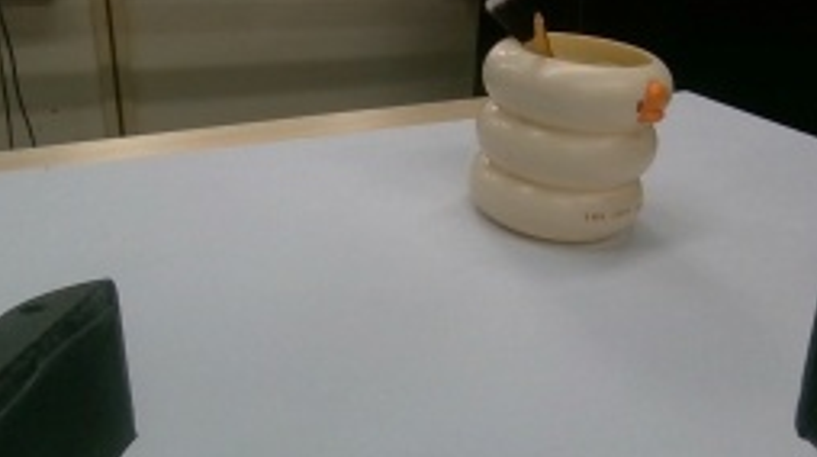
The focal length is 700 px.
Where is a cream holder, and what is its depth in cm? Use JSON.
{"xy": [574, 104], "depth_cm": 35.0}
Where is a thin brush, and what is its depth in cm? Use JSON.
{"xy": [513, 8], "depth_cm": 36.3}
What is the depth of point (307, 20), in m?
1.696
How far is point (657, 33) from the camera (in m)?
1.329
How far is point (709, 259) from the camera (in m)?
0.392
